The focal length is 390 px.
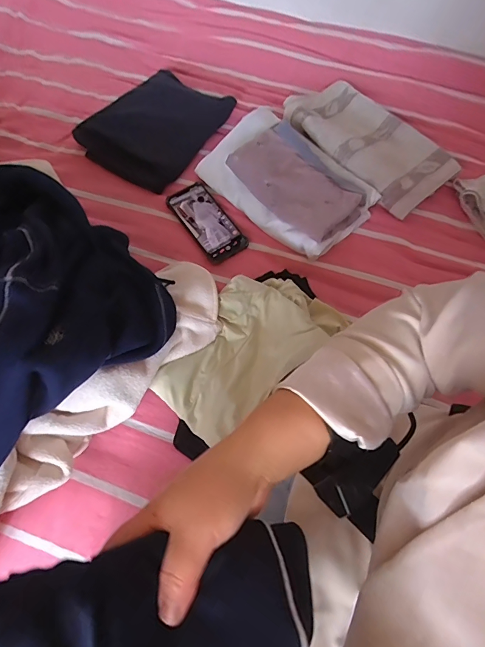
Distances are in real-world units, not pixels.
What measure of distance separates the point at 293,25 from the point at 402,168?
0.511 meters

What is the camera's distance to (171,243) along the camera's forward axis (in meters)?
0.696

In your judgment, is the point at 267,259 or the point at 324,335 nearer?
the point at 324,335

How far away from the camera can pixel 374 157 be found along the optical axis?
0.737 metres

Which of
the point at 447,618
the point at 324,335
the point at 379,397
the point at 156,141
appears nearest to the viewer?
the point at 447,618

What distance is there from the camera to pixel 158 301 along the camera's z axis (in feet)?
1.740

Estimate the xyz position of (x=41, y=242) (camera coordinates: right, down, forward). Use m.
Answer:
(-0.245, -0.098, 0.480)

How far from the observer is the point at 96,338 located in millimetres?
450

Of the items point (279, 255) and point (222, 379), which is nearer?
point (222, 379)

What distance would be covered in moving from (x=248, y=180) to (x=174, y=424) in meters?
0.433

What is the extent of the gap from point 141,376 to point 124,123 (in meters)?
0.542

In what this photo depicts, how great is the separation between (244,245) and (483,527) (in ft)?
1.858

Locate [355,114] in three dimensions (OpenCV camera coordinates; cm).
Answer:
(23.4, -43.2, 81.4)

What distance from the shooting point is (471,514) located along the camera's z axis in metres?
0.204

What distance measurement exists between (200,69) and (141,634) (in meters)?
1.042

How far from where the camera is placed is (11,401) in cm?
38.1

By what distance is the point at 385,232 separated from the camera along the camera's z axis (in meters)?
0.704

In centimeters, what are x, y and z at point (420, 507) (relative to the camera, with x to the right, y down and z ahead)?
(10.7, 11.1, 23.7)

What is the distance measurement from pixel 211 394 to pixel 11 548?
1.062ft

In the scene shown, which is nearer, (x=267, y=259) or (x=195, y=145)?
(x=267, y=259)

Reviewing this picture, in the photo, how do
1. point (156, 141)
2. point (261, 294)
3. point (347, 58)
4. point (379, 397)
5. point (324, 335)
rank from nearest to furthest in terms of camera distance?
point (379, 397), point (324, 335), point (261, 294), point (156, 141), point (347, 58)

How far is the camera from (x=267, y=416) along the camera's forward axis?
0.902 ft

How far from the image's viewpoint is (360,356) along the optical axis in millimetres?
297
